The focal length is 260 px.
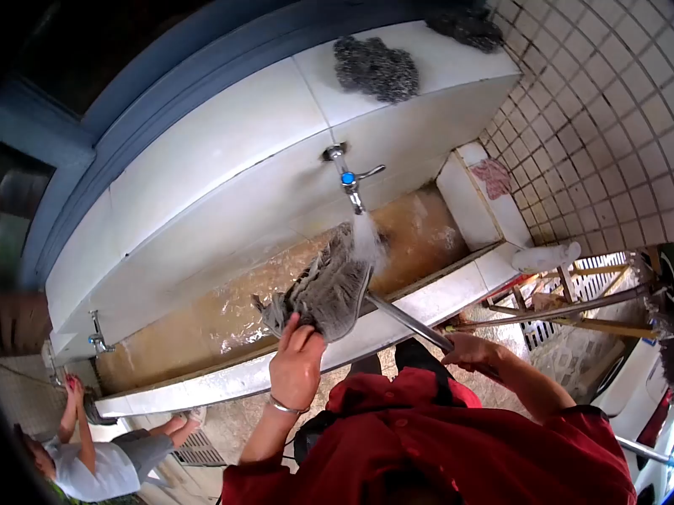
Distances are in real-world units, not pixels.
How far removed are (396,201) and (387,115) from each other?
475 mm

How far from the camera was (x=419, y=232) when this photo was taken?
0.81m

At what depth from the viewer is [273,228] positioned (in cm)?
64.2

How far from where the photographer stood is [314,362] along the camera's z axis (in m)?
0.32

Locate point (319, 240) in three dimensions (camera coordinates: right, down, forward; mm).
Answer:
(-57, -41, 865)

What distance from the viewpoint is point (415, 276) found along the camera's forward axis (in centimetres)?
81.1

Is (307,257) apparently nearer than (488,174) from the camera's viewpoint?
No

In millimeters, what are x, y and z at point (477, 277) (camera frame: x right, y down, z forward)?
(328, 61, 541)

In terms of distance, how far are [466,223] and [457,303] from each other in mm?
297

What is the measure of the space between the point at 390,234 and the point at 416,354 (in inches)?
16.34

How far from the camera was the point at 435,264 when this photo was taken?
81.1cm

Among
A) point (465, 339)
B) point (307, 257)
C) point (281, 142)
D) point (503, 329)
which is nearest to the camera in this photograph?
point (281, 142)

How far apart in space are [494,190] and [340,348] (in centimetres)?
53.3

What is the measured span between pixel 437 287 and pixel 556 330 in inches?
54.18

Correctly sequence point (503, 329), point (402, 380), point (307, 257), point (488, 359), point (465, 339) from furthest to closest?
point (503, 329), point (307, 257), point (402, 380), point (465, 339), point (488, 359)

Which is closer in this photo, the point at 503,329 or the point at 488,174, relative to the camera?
the point at 488,174

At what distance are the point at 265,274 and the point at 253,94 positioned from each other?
2.046ft

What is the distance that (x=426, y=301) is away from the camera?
21.93 inches

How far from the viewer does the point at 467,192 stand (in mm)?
619

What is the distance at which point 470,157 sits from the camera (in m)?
0.58

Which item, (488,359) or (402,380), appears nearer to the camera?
(488,359)

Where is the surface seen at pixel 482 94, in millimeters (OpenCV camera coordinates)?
(265, -296, 360)

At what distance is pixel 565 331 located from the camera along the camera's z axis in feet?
3.81
